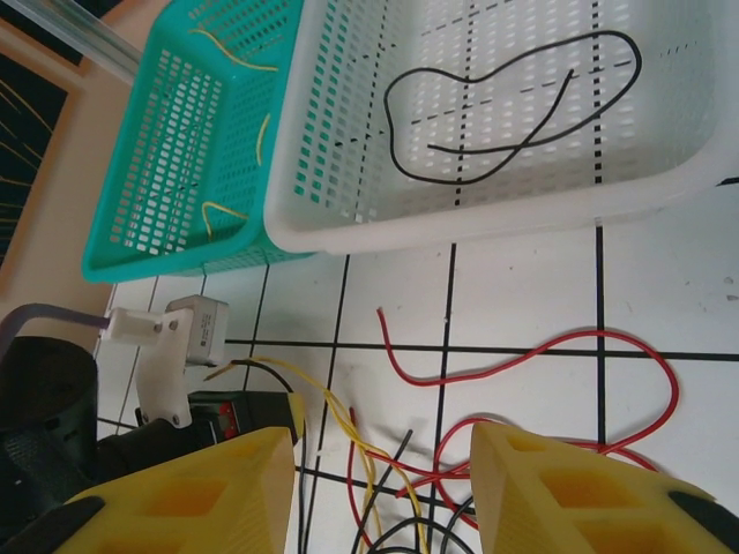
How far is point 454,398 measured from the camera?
0.308 meters

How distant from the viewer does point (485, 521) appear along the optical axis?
0.084m

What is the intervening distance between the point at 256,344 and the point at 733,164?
0.372 metres

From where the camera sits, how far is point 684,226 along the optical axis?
261mm

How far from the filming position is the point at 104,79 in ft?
2.287

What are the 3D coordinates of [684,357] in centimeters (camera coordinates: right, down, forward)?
(16.9, 4.1, 24.3)

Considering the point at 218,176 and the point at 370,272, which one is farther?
the point at 218,176

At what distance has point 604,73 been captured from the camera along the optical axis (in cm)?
31.0

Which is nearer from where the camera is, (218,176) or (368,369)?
(368,369)

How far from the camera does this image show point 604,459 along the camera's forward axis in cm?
7.3

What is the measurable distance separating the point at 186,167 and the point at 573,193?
0.471 m

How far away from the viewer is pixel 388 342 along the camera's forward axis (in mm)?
348

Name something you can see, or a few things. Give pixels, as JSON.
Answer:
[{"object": "black cable", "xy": [508, 104]}]

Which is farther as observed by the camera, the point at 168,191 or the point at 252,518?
the point at 168,191

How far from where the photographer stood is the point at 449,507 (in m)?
0.287

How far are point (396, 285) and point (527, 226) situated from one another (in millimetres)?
165

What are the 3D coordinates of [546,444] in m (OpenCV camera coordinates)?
(0.031, 0.028, 0.078)

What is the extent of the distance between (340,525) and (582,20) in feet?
1.344
